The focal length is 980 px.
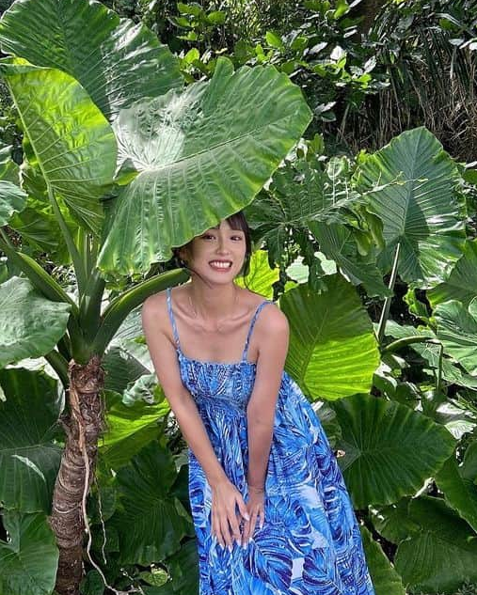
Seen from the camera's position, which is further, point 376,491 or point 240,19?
point 240,19

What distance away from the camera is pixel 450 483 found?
275 centimetres

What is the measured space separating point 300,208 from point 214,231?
1.32 feet

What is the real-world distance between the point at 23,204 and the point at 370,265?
1135mm

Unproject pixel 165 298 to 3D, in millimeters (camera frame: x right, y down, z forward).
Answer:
(-160, 1, 2152)

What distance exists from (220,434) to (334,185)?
67cm

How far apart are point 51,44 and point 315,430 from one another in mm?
1149

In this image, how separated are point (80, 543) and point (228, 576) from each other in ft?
1.40

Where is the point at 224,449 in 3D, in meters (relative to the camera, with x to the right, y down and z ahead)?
(-0.03, 0.33, 2.24)

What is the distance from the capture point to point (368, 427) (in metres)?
2.76

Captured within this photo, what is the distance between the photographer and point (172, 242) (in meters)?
1.87

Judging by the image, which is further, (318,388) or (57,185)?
(318,388)

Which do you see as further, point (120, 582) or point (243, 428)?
point (120, 582)

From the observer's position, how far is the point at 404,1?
4.73 metres

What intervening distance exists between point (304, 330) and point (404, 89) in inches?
99.3

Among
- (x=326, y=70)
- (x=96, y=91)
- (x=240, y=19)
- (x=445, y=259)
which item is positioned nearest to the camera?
(x=96, y=91)

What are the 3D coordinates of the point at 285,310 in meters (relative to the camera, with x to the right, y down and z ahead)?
(0.12, 0.03, 2.65)

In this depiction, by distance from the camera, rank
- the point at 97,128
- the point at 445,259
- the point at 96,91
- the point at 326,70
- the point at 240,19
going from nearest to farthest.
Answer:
the point at 97,128 → the point at 96,91 → the point at 445,259 → the point at 326,70 → the point at 240,19

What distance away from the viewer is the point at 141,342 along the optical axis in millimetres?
2666

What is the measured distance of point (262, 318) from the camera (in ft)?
6.90

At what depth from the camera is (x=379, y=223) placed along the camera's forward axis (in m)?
2.52

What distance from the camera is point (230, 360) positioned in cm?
215

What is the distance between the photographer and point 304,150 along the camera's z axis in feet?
9.64
